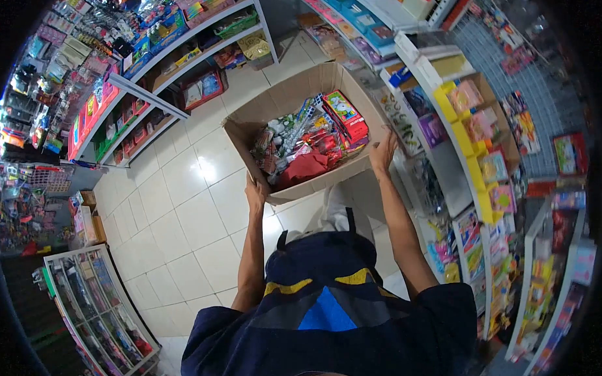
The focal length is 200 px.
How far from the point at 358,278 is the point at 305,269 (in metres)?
0.11

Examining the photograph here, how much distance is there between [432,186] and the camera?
1091 mm

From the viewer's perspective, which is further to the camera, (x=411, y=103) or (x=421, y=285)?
(x=411, y=103)

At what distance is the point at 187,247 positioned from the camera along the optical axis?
1.42 m

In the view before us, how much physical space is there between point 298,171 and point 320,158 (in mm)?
106

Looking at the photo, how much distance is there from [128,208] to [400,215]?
7.271ft

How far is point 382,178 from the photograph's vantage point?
0.51 metres

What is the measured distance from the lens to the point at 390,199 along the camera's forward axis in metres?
0.47

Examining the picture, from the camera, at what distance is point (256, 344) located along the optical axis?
0.19m

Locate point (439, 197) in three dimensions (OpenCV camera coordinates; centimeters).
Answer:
(89.4, 5.7, 107.3)

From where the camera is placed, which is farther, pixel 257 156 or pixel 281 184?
pixel 257 156

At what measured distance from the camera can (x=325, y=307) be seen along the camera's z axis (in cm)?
25.5

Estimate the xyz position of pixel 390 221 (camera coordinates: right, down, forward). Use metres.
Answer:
(0.218, 0.079, 0.449)

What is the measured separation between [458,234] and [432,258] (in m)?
0.34

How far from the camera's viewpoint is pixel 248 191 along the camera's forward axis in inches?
22.90

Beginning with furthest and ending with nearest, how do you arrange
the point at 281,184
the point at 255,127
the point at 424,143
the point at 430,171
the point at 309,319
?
the point at 430,171, the point at 424,143, the point at 255,127, the point at 281,184, the point at 309,319

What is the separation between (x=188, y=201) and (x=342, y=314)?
1.55 meters

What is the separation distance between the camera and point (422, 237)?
127.3 centimetres

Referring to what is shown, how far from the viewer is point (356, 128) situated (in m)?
0.73

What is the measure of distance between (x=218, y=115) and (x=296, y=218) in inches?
39.67

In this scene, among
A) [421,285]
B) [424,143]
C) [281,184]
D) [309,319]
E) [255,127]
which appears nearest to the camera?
[309,319]

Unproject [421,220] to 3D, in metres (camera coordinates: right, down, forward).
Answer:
(0.872, 0.225, 1.244)

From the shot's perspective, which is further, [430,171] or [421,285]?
[430,171]
